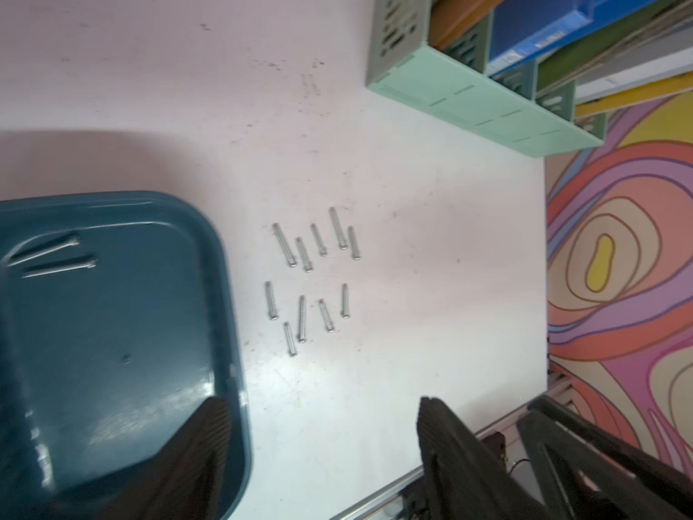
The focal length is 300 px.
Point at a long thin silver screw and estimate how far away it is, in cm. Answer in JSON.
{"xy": [275, 226], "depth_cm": 30.1}
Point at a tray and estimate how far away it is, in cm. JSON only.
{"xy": [64, 367], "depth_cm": 23.3}
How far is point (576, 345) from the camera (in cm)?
54.7
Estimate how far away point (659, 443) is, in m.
0.471
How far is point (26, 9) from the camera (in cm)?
21.5
